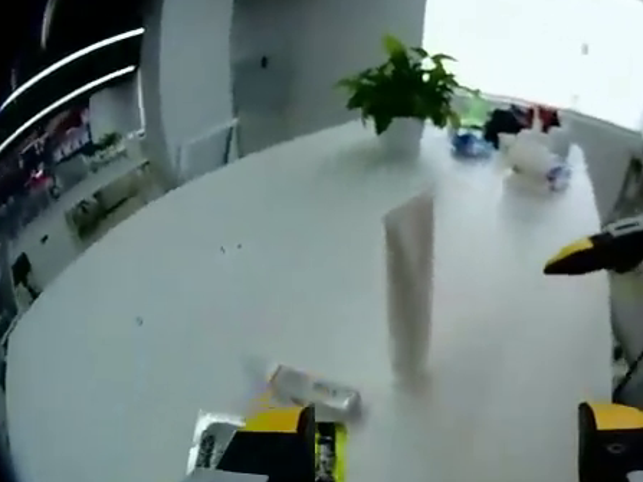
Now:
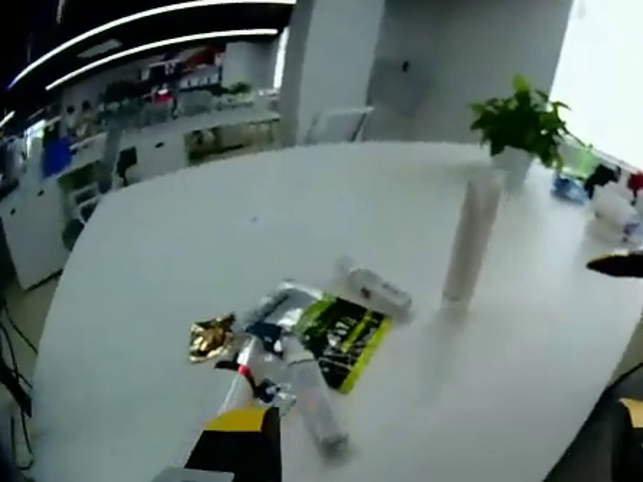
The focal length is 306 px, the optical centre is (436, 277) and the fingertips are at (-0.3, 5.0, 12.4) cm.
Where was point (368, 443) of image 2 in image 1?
out of view
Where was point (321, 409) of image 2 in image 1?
out of view
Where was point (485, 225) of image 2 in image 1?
[421, 275]
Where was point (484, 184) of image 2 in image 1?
[409, 226]
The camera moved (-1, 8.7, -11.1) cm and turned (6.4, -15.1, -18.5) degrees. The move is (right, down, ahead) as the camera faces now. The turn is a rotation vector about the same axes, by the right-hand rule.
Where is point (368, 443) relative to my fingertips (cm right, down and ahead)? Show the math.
In image 1: out of view, so can't triangulate
Depth ≈ 22.9 cm
Right of the camera ≈ -5.8 cm
Down from the camera ≈ 14.2 cm
Offset = (right, down, depth) - fingertips = (-5.8, 14.2, 22.9) - (-0.3, 5.0, 12.4) = (-5.5, 9.2, 10.5) cm
If I closed now, would that point be between the fingertips? no
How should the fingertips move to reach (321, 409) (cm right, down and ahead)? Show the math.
In image 1: out of view, so can't triangulate
Depth ≈ 21.8 cm
Right of the camera ≈ -9.3 cm
Down from the camera ≈ 10.6 cm
Offset = (right, down, depth) - fingertips = (-9.3, 10.6, 21.8) - (-0.3, 5.0, 12.4) = (-9.0, 5.6, 9.4) cm
If I closed now, would that point be between the fingertips? no
